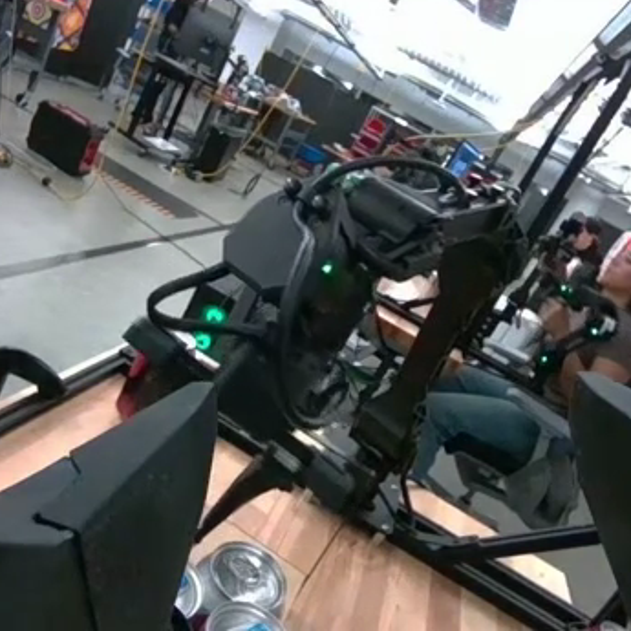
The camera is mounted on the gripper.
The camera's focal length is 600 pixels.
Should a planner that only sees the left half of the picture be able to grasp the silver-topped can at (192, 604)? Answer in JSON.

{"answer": "yes"}

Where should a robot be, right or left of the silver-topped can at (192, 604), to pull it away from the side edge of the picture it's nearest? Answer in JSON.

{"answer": "right"}

